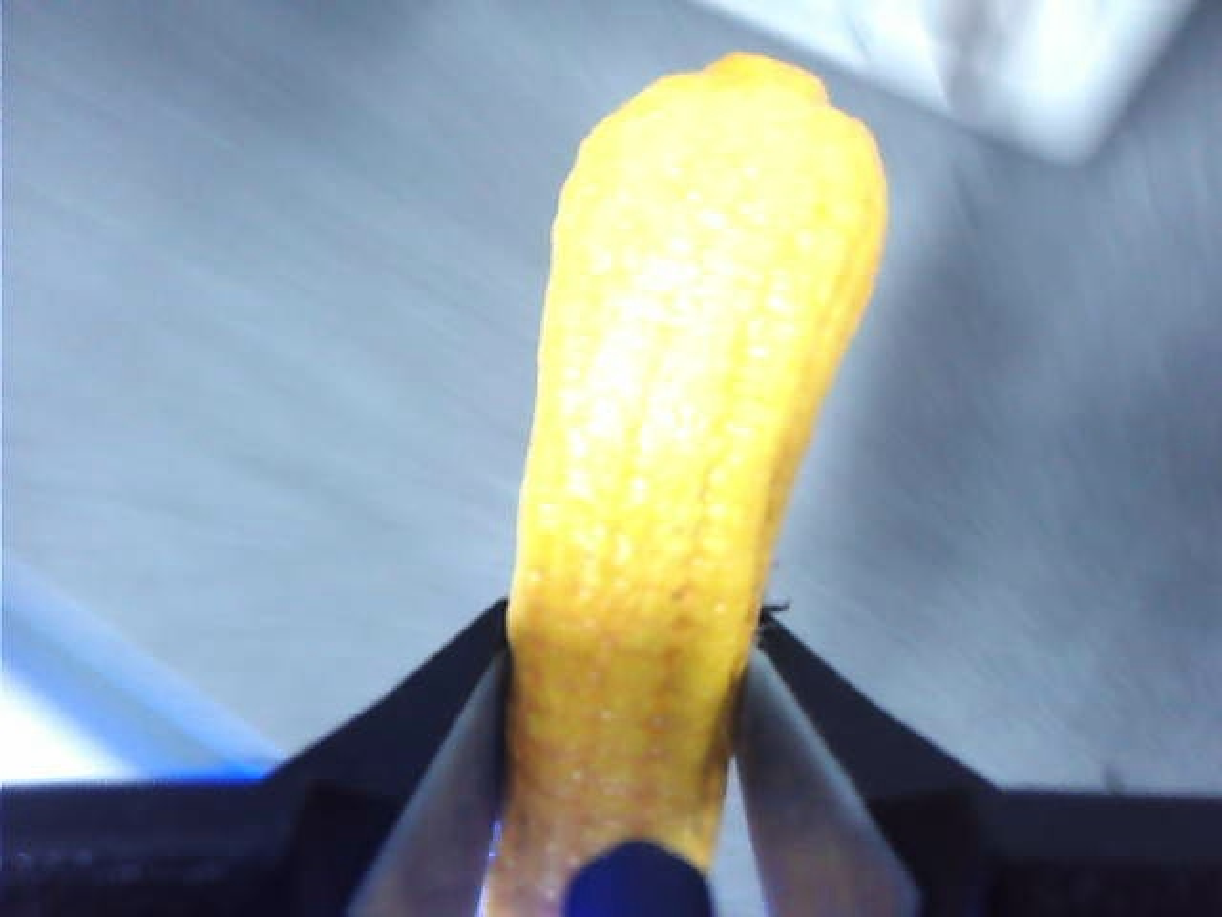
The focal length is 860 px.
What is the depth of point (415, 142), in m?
0.294
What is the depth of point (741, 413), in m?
0.101
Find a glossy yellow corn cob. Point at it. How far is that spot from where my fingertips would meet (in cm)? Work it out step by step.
Where the fingertips would meet: at (625, 622), depth ≈ 13.4 cm
Glossy yellow corn cob: at (722, 214), depth ≈ 9.9 cm
Forward = object depth − fingertip depth = 9.9 − 13.4 = -3.5 cm
Right of the fingertips ≈ 1.1 cm
Down from the fingertips ≈ -5.4 cm
Straight-line distance = √(forward² + right² + down²) = √((-3.5)² + 1.1² + (-5.4)²) = 6.5 cm
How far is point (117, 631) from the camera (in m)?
0.295
